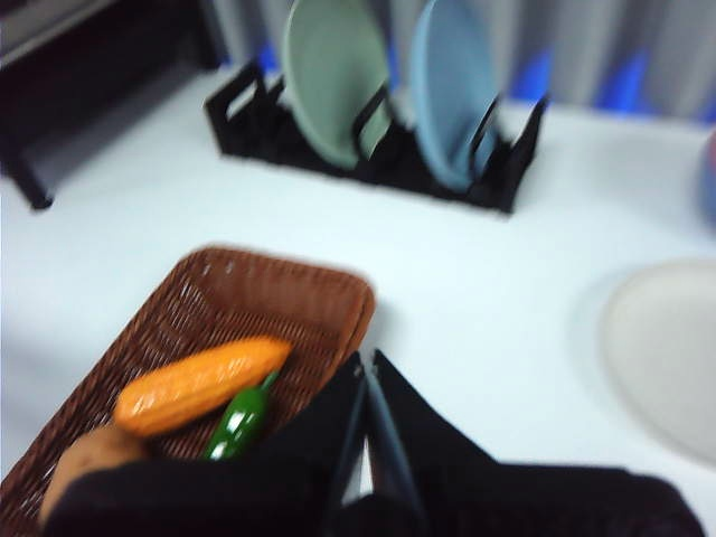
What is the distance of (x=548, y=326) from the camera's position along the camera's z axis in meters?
0.471

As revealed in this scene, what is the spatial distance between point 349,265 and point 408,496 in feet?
1.541

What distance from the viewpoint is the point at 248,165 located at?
691mm

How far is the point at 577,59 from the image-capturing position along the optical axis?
639mm

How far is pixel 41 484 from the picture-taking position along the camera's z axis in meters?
0.350

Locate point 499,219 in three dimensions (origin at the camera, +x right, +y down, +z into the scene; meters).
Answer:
(0.152, -0.054, 0.577)

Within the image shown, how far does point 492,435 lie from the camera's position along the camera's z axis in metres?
0.403

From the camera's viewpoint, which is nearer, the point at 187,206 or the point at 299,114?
the point at 299,114

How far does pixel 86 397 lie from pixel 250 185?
13.68 inches

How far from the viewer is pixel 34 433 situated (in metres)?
0.436

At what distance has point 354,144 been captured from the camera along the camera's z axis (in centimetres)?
59.4

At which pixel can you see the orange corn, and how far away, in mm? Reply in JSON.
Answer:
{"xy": [199, 383], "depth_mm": 389}

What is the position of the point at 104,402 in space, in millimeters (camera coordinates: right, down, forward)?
(-206, 106, 398)

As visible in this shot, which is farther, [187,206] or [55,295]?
[187,206]

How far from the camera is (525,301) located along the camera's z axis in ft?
1.618

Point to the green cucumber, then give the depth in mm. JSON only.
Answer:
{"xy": [236, 422], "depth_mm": 368}

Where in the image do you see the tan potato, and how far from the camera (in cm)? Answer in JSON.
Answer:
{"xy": [88, 461], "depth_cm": 33.4}

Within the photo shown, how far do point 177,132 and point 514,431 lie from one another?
63.3 cm

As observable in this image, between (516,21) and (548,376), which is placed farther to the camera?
(516,21)

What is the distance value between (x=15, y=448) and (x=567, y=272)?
0.531 m
